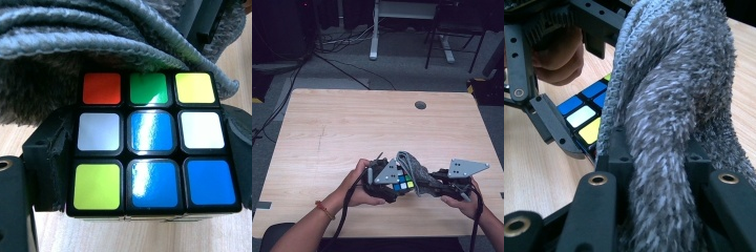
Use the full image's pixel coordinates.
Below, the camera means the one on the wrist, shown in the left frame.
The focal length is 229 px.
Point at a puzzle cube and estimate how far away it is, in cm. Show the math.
Pixel: (152, 144)
Endpoints: (75, 145), (229, 147)
Span in the image = sqrt((229 - 75)^2 + (147 - 145)^2) = 154 px
Physical span: about 5.9 cm
Depth = focal length * physical span / span in the image = 229 * 5.9 / 154 = 8.8 cm
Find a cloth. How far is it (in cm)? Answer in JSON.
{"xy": [39, 47], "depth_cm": 7.3}
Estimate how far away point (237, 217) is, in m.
0.17
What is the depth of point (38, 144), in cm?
7.4
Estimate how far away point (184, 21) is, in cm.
9.8
